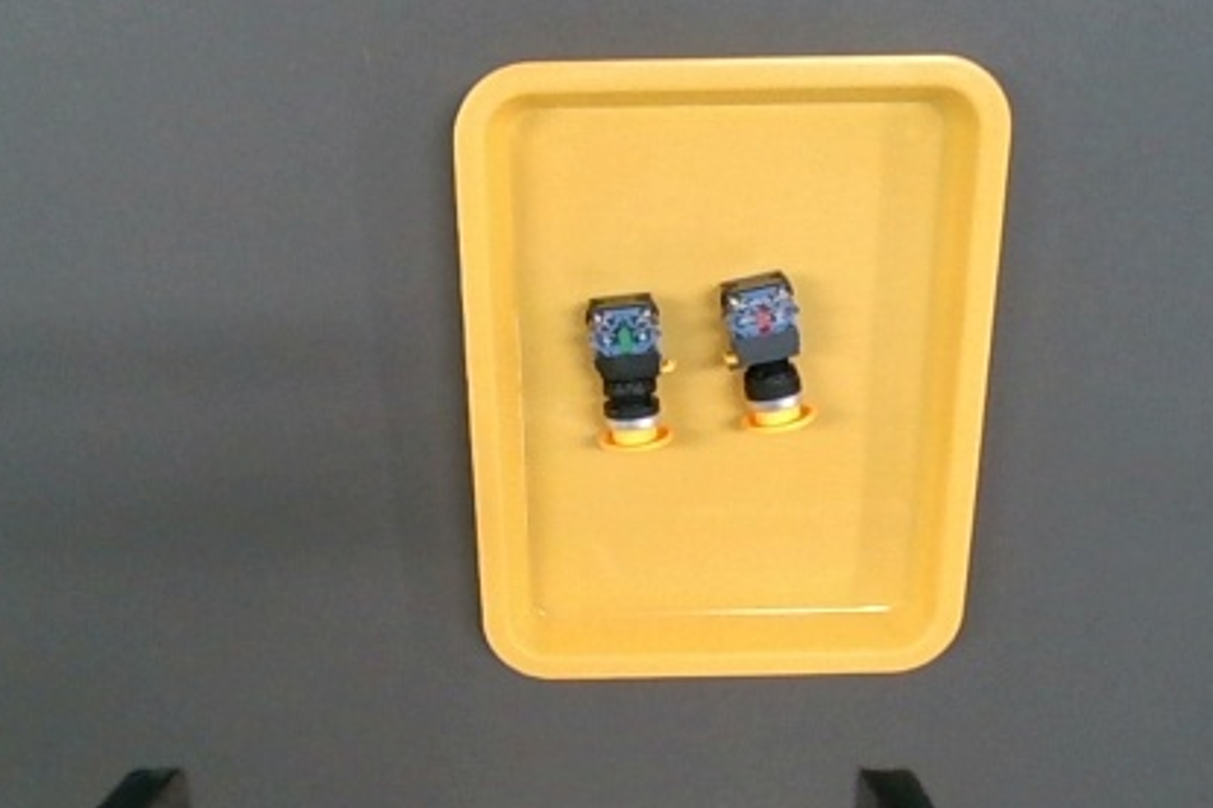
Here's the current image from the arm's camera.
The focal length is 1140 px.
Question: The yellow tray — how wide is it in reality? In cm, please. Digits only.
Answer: 26.3

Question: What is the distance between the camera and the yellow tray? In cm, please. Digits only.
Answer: 64.3

